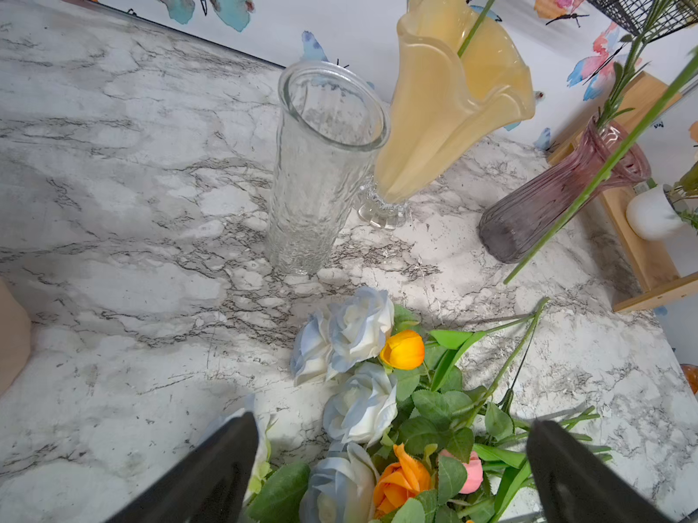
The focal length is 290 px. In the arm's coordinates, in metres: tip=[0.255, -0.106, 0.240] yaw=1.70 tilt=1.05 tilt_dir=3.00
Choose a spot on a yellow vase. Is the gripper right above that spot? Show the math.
Yellow vase: pixel (458, 96)
Spot straight below the gripper: (290, 442)
Offset right in the picture ≈ 0.060 m
Offset up in the picture ≈ 0.216 m
Picture right, in the arm's axes = (cos(yaw), sin(yaw)) = (cos(1.70), sin(1.70)) = (-0.129, 0.992)
Picture up, in the arm's axes = (-sin(yaw), cos(yaw)) = (-0.992, -0.129)
Move = offset right × picture right + offset up × picture up = 0.060 × (-0.129, 0.992) + 0.216 × (-0.992, -0.129) = (-0.222, 0.032) m
New position = tip + move = (0.255, -0.106) + (-0.222, 0.032) = (0.033, -0.074) m
Distance to move = √((-0.222)² + 0.032²) = 0.224 m
Lined up (within 0.02 m)? 0.224 ≥ 0.02, so no
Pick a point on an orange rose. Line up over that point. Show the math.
Orange rose: pixel (406, 478)
Spot straight below the gripper: (290, 442)
Offset right in the picture ≈ 0.073 m
Offset up in the picture ≈ -0.023 m
Picture right, in the arm's axes = (cos(yaw), sin(yaw)) = (cos(1.70), sin(1.70)) = (-0.129, 0.992)
Picture up, in the arm's axes = (-sin(yaw), cos(yaw)) = (-0.992, -0.129)
Move = offset right × picture right + offset up × picture up = 0.073 × (-0.129, 0.992) + (-0.023) × (-0.992, -0.129) = (0.013, 0.075) m
New position = tip + move = (0.255, -0.106) + (0.013, 0.075) = (0.268, -0.031) m
Distance to move = √(0.013² + 0.075²) = 0.076 m
Lined up before the move (within 0.02 m)? 0.076 ≥ 0.02, so no
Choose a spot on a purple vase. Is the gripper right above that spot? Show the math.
Purple vase: pixel (519, 219)
Spot straight below the gripper: (290, 442)
Offset right in the picture ≈ 0.263 m
Offset up in the picture ≈ 0.260 m
Picture right, in the arm's axes = (cos(yaw), sin(yaw)) = (cos(1.70), sin(1.70)) = (-0.129, 0.992)
Picture up, in the arm's axes = (-sin(yaw), cos(yaw)) = (-0.992, -0.129)
Move = offset right × picture right + offset up × picture up = 0.263 × (-0.129, 0.992) + 0.260 × (-0.992, -0.129) = (-0.292, 0.227) m
New position = tip + move = (0.255, -0.106) + (-0.292, 0.227) = (-0.037, 0.121) m
Distance to move = √((-0.292)² + 0.227²) = 0.370 m
Lined up (within 0.02 m)? 0.370 ≥ 0.02, so no
